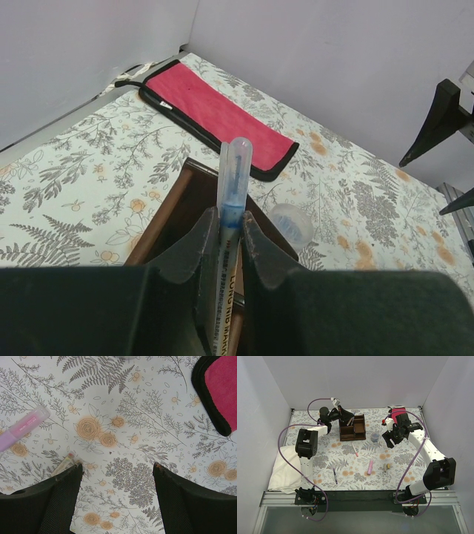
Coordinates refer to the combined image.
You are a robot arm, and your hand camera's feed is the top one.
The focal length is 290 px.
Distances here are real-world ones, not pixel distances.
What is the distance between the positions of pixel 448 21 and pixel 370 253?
0.47 meters

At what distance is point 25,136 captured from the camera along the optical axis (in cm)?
37.1

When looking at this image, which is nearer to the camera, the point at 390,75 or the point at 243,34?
the point at 390,75

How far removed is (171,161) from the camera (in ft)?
1.38

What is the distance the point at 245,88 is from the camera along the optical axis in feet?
2.20

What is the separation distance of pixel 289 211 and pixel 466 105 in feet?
0.75

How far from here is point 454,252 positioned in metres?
0.55

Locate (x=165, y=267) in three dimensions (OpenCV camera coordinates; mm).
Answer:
(-17, 23, 77)

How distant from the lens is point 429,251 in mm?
517

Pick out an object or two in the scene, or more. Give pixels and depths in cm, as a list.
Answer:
- dark brown wooden organiser (165, 222): 18.8 cm

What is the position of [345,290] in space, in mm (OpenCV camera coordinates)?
(13, 12, 32)

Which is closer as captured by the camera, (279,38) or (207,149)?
(207,149)

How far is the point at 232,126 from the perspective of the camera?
531 millimetres

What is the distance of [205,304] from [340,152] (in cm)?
61.4

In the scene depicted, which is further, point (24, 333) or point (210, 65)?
point (210, 65)

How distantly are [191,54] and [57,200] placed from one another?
504 mm

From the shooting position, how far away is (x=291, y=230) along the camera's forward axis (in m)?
0.36

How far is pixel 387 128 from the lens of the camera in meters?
0.69
